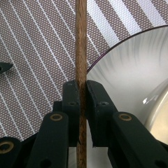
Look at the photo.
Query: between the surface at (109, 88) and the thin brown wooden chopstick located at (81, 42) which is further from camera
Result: The surface at (109, 88)
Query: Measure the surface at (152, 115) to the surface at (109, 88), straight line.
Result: Roughly 6.5 centimetres
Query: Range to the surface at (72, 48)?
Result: Roughly 14.7 centimetres
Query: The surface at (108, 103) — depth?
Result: Roughly 7.7 centimetres
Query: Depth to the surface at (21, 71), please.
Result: Roughly 14.4 centimetres
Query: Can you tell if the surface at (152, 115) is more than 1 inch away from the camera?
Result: Yep
